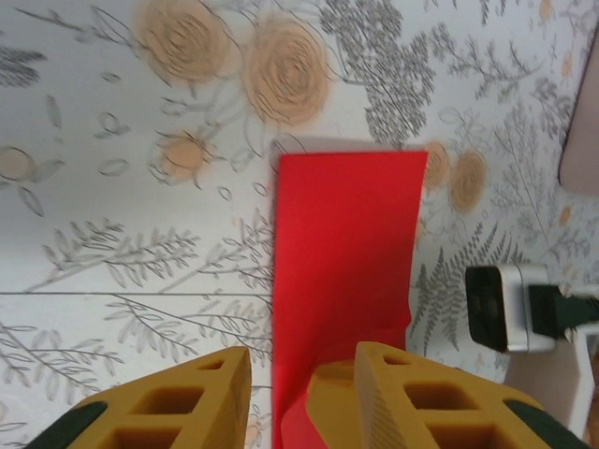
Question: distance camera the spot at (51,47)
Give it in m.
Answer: 0.103 m

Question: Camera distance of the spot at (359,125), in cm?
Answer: 17.3 cm

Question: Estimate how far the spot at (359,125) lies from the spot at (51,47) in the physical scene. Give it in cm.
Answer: 12.2 cm

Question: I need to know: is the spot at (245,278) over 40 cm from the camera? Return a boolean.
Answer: False

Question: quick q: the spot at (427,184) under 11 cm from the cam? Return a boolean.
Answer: False

